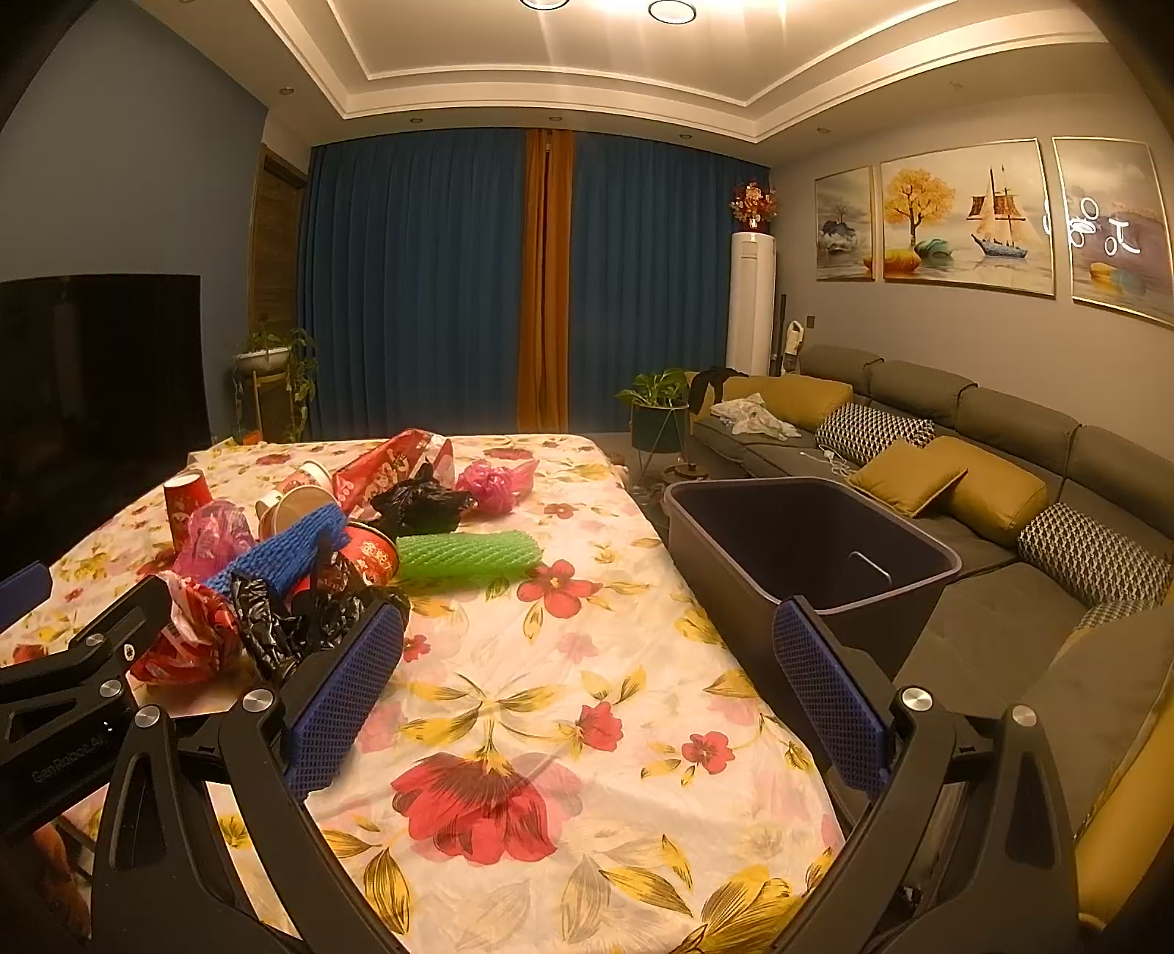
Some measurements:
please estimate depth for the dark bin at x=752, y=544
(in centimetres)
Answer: around 47 centimetres
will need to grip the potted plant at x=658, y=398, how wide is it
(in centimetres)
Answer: around 18 centimetres
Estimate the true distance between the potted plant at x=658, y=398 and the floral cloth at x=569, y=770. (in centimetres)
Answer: around 137 centimetres
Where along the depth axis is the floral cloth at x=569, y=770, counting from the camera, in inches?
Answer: around 8 inches
